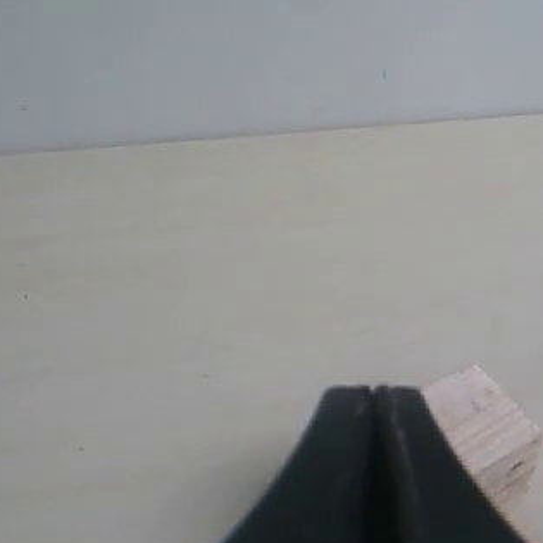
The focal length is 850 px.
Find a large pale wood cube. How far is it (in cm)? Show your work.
Pixel: (495, 438)
Edges: (443, 377), (529, 481)
Apparent size = sqrt((529 - 443)^2 + (481 - 377)^2) = 135 px
Real size ≈ 6.0 cm
Depth = focal length * real size / apparent size = 850 * 6.0 / 135 = 37.8 cm
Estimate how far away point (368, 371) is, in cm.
45.9
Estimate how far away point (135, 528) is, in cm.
37.8
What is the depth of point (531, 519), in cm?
39.5
